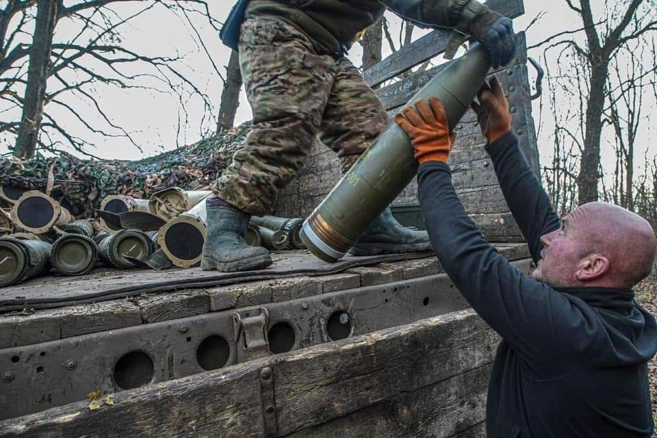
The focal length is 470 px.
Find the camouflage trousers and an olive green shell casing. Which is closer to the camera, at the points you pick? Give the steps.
Camouflage trousers: pixel (293, 112), depth ≈ 153.8 cm
Olive green shell casing: pixel (387, 165), depth ≈ 126.7 cm
Comparison: 126.7 < 153.8
Closer: olive green shell casing
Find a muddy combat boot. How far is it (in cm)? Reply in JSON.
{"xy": [390, 238], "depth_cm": 172.3}
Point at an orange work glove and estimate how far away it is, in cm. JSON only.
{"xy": [428, 130], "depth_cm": 114.8}
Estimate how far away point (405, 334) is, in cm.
114.9
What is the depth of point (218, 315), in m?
1.17
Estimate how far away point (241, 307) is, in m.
1.21
